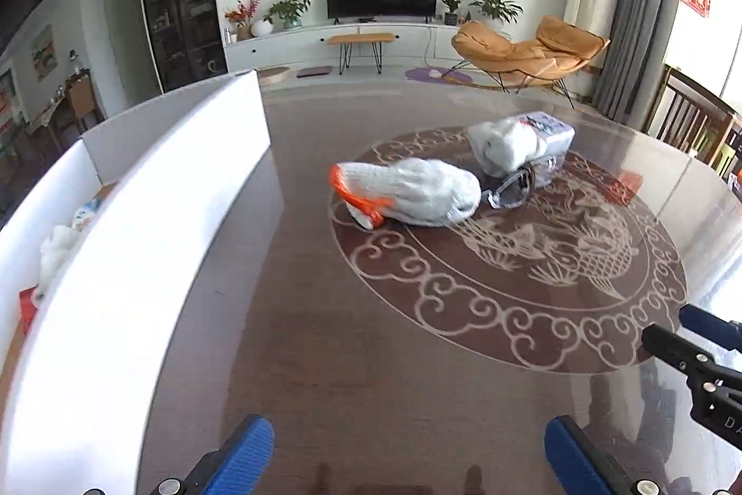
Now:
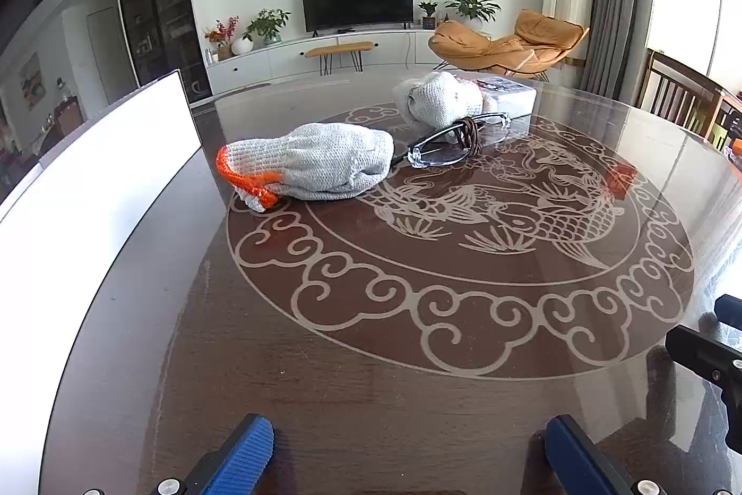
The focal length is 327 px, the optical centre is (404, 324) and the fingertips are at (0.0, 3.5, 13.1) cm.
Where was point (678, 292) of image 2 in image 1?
[671, 319]
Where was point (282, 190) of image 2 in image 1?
[389, 213]
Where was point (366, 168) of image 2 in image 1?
[461, 206]
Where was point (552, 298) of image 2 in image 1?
[588, 320]
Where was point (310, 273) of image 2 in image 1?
[425, 289]
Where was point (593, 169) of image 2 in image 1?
[617, 210]
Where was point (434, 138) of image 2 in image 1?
[509, 184]
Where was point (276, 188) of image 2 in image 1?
[385, 211]
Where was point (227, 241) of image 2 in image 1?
[340, 251]
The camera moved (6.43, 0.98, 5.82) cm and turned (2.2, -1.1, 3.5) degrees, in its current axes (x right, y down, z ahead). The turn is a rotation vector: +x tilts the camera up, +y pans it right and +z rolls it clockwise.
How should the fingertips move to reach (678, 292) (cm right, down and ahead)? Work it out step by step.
Same point in image 1: (671, 319)
Lens distortion: significant, but it mostly cancels in the depth
Without the rotation = (671, 319) rotated by (-2.2, 1.1, -3.5) degrees = (681, 315)
Parallax in y = 315 - 292 = 23 px
Pixels from centre = 315 - 324 = -9 px
Depth = (focal length * move down - pixels from centre * move ahead) / parallax = (327 * 0.98 - (-9) * 5.82) / 23 = (320.46 - (-52.38)) / 23 = 372.84 / 23 = 16.2 cm
Right of the camera ~ 18.3 cm
Down from the camera ~ -2.1 cm
Offset = (right, down, depth) - fingertips = (18.3, -2.1, 16.2) - (0.0, 3.5, 13.1) = (18.3, -5.6, 3.1) cm
Between the fingers? no
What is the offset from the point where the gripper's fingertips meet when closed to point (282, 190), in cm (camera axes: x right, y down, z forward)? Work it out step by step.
Same point in image 1: (389, 213)
Lens distortion: too large to triangulate
Estimated depth ~ 17.9 cm
Right of the camera ~ -7.5 cm
Down from the camera ~ -8.2 cm
Offset = (right, down, depth) - fingertips = (-7.5, -8.2, 17.9) - (0.0, 3.5, 13.1) = (-7.5, -11.7, 4.8) cm
Between the fingers? no
